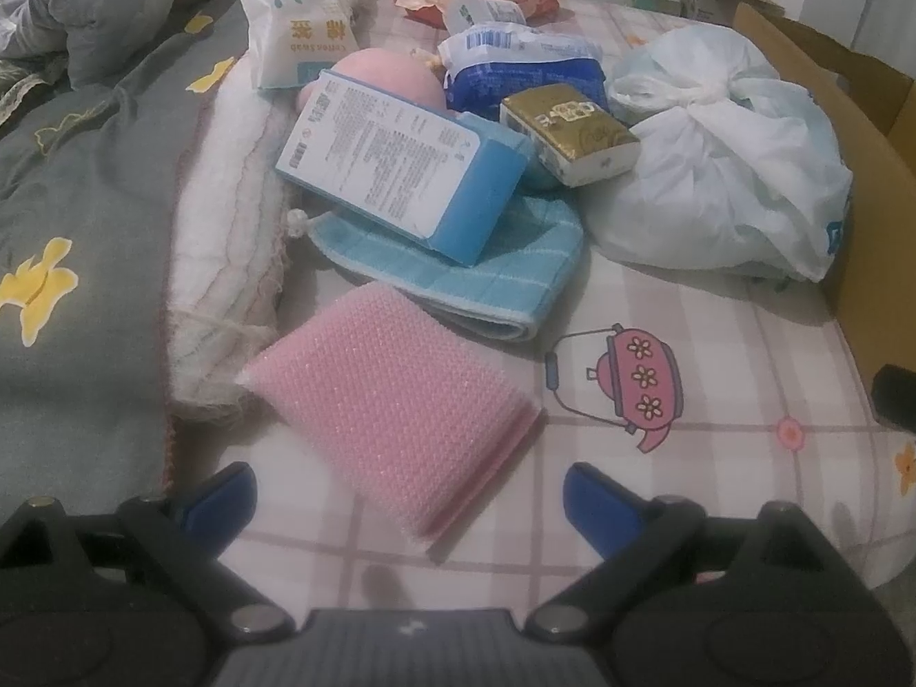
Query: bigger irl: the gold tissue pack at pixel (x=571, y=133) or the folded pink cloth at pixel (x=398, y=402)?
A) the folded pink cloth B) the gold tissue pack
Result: A
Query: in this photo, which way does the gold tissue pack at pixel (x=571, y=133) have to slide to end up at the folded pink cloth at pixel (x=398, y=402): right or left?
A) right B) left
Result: B
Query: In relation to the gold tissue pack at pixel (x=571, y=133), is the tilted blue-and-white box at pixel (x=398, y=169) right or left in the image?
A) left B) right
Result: A
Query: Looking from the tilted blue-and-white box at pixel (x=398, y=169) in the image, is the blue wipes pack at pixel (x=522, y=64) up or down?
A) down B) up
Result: B
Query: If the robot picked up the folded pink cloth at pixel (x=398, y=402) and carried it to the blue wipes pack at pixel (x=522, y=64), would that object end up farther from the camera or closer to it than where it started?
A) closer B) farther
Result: B
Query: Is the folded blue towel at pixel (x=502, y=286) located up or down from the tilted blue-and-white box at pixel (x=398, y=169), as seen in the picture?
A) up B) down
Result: B
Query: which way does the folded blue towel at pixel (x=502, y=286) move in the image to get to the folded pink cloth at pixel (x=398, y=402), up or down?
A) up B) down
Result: B
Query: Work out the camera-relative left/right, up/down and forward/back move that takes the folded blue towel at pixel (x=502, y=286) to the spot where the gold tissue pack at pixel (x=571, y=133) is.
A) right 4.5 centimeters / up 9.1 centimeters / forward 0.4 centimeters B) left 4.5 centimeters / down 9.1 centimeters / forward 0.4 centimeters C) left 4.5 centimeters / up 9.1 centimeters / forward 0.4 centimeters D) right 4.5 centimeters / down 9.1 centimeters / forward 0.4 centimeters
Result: A
